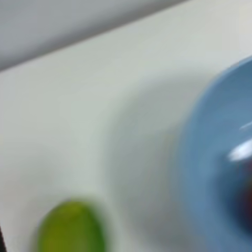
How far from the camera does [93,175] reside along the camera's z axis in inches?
11.47

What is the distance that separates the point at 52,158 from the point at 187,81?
149mm

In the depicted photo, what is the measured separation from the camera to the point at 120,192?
28.6cm

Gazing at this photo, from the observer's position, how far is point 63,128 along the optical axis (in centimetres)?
30.5

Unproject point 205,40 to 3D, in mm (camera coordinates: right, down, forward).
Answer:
(82, -88, 326)

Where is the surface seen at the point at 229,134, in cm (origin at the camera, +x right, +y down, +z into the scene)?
(9.1, 0.8, 27.8)

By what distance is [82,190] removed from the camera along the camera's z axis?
28.8cm

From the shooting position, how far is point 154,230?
27.6 cm

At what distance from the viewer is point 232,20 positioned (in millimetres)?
331

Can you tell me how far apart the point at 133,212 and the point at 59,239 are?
65mm

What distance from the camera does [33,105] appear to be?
31.3 centimetres

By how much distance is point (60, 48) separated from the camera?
33.1 cm

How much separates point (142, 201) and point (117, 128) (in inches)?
2.78

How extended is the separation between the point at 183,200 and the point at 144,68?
13.3 centimetres
